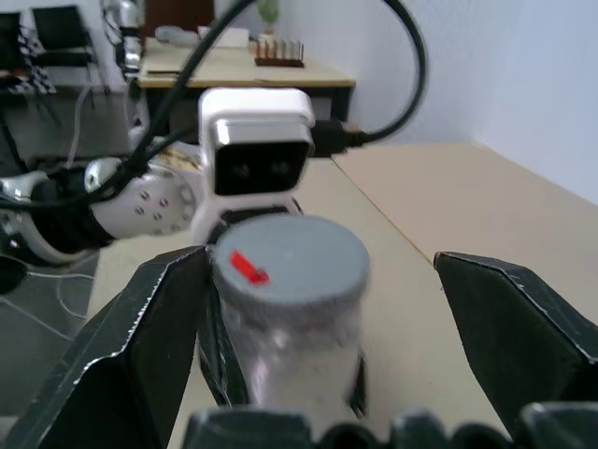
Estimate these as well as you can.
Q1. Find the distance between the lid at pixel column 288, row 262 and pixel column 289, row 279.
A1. 0.6 centimeters.

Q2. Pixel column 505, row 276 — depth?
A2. 7.4 centimeters.

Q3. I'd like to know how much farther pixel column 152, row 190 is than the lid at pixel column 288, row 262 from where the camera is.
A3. 13.6 centimeters.

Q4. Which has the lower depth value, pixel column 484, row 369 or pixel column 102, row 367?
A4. Pixel column 102, row 367.

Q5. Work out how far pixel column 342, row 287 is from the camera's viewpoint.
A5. 9.7 centimeters.

